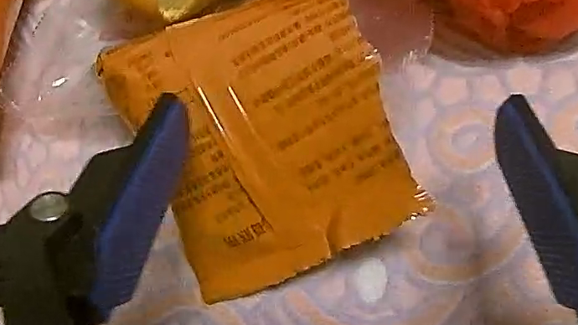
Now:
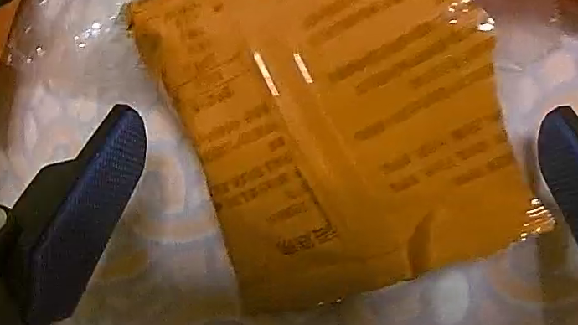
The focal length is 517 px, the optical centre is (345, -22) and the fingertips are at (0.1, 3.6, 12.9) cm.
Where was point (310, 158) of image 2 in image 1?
[244, 166]
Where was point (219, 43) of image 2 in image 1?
[170, 81]
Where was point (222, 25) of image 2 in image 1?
[171, 67]
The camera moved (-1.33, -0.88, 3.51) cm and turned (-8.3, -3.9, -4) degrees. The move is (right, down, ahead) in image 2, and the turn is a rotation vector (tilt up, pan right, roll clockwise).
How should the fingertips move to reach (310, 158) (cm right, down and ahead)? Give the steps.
In image 1: (244, 166)
Lens distortion: large, but it has little effect on this depth
Without the rotation = (244, 166) rotated by (8.3, 3.9, 4) degrees = (274, 78)
Parallax in y = 78 - 158 = -80 px
Pixels from centre = 78 - (-22) = 100 px
Depth = (focal length * move down - pixels from centre * move ahead) / parallax = (517 * (-0.88) - 100 * 3.51) / (-80) = (-454.96 - 351) / (-80) = -805.96 / (-80) = 10.1 cm
Right of the camera ~ -0.7 cm
Down from the camera ~ 3.7 cm
Offset = (right, down, depth) - fingertips = (-0.7, 3.7, 10.1) - (0.1, 3.6, 12.9) = (-0.8, 0.1, -2.8) cm
Between the fingers? maybe
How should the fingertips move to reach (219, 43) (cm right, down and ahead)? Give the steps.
In image 1: (170, 81)
Lens distortion: too large to triangulate
Depth by eye ~ 11.0 cm
Right of the camera = (x - centre x) * depth / focal length = (219 - 345) * 11.0 / 517 = -2.7 cm
Down from the camera = (y - centre y) * depth / focal length = (43 - (-22)) * 11.0 / 517 = 1.4 cm
Offset = (right, down, depth) - fingertips = (-2.7, 1.4, 11.0) - (0.1, 3.6, 12.9) = (-2.8, -2.2, -1.9) cm
Between the fingers? no
